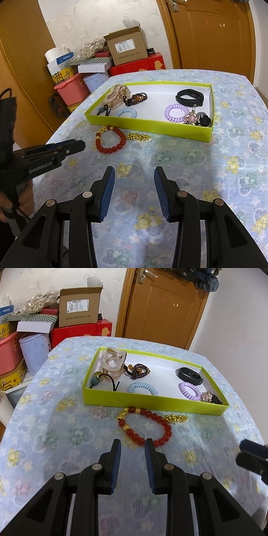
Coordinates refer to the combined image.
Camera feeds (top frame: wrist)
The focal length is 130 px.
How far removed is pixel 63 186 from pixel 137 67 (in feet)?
2.793

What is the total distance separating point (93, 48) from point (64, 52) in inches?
13.16

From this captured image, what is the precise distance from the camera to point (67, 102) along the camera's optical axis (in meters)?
0.907

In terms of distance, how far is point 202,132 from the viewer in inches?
6.78

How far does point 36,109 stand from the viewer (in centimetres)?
67.7

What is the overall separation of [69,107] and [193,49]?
1101 mm

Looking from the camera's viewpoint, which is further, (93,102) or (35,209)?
(93,102)

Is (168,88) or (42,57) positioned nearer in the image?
(168,88)

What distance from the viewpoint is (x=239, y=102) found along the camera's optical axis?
0.219 m

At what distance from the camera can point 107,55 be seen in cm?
73.3

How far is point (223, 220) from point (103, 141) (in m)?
0.236

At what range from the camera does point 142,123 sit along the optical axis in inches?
8.76

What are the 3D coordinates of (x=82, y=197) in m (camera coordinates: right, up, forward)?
(-0.034, -0.041, 0.071)

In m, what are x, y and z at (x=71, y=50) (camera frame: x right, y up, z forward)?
(-0.552, 0.751, 0.853)

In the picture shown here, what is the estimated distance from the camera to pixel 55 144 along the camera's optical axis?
0.186 m

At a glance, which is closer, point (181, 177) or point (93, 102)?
point (181, 177)

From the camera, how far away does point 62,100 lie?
89.8 centimetres
